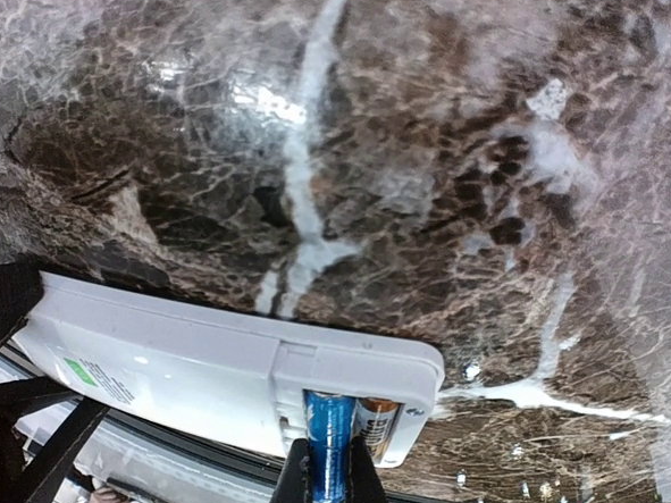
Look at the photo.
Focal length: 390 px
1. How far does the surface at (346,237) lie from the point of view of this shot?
2.6in
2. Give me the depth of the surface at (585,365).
3.1in
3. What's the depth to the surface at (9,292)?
3.1in
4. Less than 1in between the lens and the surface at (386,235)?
no
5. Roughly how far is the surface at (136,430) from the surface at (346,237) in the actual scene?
7.8in
